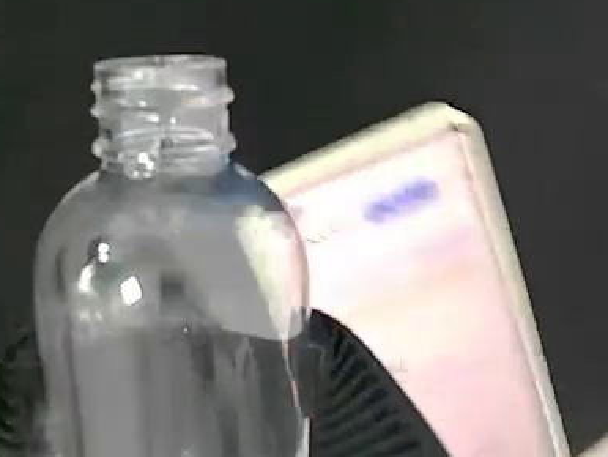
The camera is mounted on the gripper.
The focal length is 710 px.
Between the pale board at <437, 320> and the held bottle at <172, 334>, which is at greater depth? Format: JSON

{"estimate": "pale board"}

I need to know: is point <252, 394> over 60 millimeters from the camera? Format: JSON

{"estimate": true}

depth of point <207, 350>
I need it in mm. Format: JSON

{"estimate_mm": 112}

